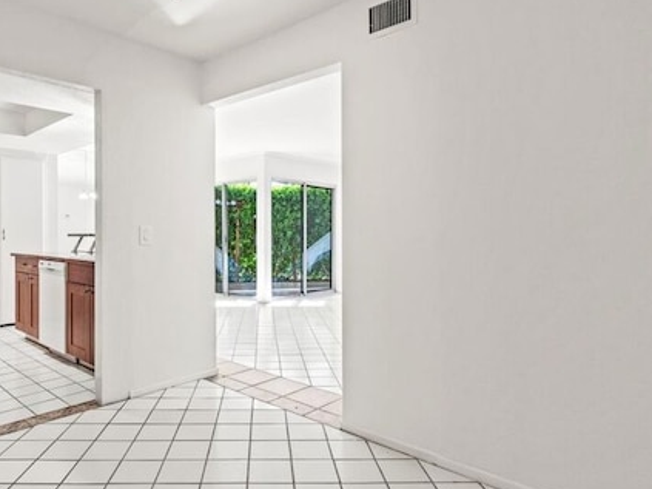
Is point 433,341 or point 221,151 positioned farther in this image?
point 221,151

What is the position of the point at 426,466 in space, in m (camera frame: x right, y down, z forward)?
(0.47, 1.08, 2.31)

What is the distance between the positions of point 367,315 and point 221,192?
6.16 meters

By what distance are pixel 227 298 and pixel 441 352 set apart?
6031 mm

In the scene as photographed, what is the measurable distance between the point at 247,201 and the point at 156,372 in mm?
5218

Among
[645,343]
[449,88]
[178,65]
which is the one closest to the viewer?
[645,343]

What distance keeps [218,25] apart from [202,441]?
8.15 feet

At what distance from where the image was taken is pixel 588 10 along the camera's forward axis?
1.89 meters

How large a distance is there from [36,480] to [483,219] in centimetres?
237

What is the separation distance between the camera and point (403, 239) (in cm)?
241

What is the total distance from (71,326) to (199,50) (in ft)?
8.01

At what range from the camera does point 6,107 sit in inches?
181

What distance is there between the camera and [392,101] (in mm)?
2419

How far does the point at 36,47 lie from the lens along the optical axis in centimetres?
242

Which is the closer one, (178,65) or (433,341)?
(433,341)

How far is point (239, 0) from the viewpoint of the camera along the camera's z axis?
2467mm

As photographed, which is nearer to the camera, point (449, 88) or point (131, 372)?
point (449, 88)

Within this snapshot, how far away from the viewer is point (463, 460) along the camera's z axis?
2.25 meters

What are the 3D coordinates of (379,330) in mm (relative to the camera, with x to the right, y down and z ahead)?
(276, 467, 2517)

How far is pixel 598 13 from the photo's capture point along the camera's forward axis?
6.13 ft

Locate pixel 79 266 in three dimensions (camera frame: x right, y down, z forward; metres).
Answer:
(-1.99, 0.17, 3.39)

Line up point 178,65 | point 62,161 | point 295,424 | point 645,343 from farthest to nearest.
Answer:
point 62,161
point 178,65
point 295,424
point 645,343

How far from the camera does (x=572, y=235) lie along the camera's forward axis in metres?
1.95
